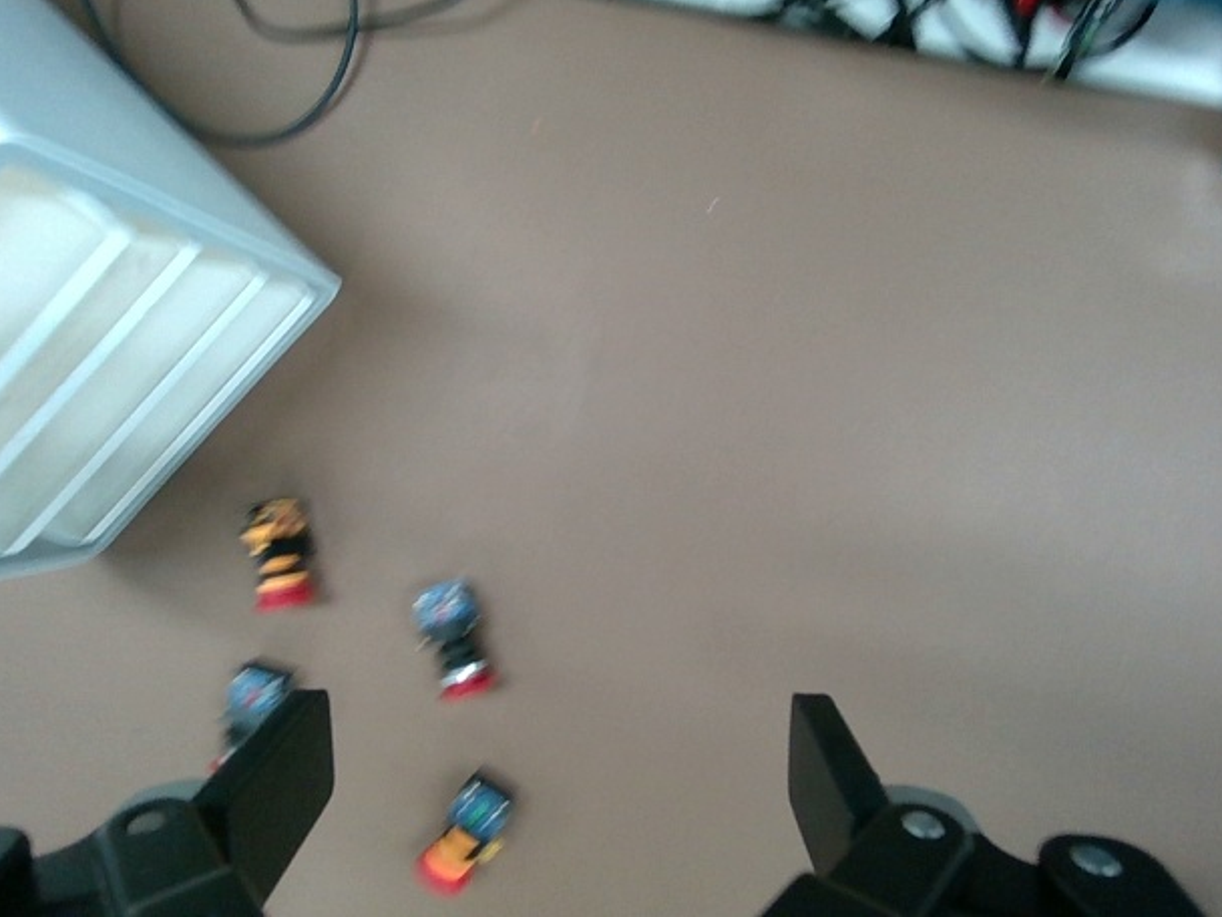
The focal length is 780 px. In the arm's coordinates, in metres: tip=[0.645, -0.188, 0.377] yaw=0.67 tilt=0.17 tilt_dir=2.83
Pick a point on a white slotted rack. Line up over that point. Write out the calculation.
White slotted rack: at (99, 373)
Where the gripper would land: (648, 557)
Gap right in the picture ≈ -0.303 m
Gap up in the picture ≈ 0.123 m
Picture right, in the arm's axes = (cos(yaw), sin(yaw)) = (cos(0.67), sin(0.67)) = (0.784, 0.621)
Picture up, in the arm's axes = (-sin(yaw), cos(yaw)) = (-0.621, 0.784)
Move = gap right × picture right + gap up × picture up = -0.303 × (0.784, 0.621) + 0.123 × (-0.621, 0.784) = (-0.314, -0.092) m
Target = tip + move = (0.645, -0.188) + (-0.314, -0.092) = (0.331, -0.280) m
Distance to move = √((-0.314)² + (-0.092)²) = 0.327 m
Already lined up (within 0.02 m)? 0.327 ≥ 0.02, so no
